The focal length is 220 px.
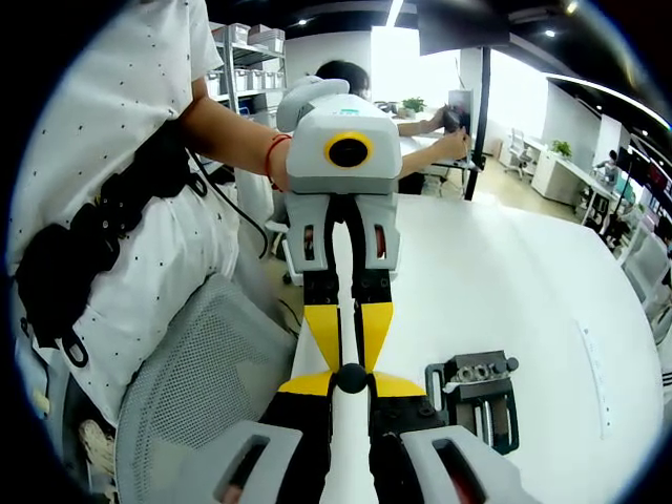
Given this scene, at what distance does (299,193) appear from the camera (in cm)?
15.5

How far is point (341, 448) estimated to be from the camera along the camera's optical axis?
0.670ft

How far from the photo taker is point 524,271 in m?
0.393

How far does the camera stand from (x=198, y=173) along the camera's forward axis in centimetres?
20.9

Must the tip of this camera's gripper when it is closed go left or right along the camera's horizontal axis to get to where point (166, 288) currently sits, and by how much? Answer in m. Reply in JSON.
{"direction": "left", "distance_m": 0.157}

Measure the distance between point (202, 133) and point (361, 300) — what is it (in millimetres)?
307

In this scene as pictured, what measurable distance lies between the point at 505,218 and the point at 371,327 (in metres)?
0.655

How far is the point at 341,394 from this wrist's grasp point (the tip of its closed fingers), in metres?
0.169

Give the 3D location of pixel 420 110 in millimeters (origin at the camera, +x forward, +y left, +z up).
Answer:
(2381, -1023, 2142)

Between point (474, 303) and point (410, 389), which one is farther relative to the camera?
point (474, 303)

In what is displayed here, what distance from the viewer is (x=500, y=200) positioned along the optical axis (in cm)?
218.2

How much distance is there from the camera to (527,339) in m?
0.281

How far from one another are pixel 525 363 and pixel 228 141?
1.827 ft

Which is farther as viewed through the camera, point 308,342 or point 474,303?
point 474,303

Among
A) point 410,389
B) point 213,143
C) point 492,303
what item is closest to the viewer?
point 410,389

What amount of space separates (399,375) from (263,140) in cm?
35.1

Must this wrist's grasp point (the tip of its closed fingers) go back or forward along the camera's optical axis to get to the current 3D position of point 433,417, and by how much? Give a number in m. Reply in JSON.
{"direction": "back", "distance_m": 0.065}

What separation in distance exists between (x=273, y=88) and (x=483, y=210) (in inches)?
108.02

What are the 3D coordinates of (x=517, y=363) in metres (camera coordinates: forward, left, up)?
(0.198, -0.213, -0.120)

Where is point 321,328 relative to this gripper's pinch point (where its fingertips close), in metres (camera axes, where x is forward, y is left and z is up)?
(0.002, 0.018, 0.026)

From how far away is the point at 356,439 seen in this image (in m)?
0.213

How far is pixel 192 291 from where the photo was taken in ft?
0.641

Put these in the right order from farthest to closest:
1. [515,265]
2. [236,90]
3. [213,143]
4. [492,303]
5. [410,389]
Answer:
[236,90] > [515,265] > [492,303] > [213,143] > [410,389]

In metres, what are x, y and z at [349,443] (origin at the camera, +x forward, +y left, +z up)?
(0.209, -0.004, -0.214)

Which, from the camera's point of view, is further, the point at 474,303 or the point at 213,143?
the point at 474,303

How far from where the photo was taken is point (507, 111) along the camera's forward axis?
8.814 feet

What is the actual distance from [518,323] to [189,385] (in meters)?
0.501
